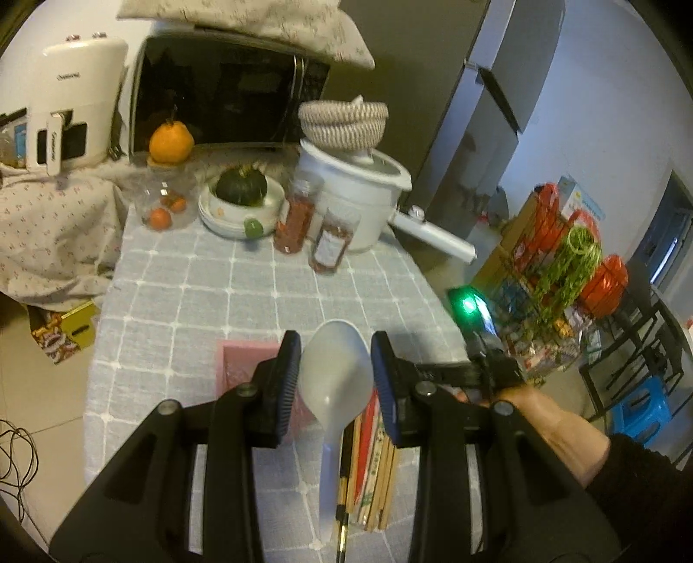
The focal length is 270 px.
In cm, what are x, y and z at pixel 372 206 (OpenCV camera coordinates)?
(6.8, -12.1, 47.2)

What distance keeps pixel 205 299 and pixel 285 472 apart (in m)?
0.25

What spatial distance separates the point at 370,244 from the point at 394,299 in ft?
0.46

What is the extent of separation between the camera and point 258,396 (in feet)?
0.24

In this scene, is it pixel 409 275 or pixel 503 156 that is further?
pixel 503 156

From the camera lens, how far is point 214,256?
1.370 ft

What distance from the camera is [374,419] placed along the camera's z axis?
0.29 meters

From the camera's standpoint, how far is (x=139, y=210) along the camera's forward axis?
1.311 feet

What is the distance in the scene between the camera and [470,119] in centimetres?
50.3

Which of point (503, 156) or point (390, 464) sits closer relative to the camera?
point (390, 464)

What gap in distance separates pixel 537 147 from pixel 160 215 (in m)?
3.09

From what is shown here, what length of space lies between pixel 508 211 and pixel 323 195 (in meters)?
2.62

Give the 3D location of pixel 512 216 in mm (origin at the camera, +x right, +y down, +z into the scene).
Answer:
(1893, -602, 2340)

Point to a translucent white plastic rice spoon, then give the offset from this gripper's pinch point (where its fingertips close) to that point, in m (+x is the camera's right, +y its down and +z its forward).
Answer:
(335, 381), offset (0.001, 0.017, -0.011)

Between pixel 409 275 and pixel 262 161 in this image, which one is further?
pixel 262 161

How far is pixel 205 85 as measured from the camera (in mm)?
375

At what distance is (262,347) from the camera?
0.22 meters

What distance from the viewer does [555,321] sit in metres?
0.40
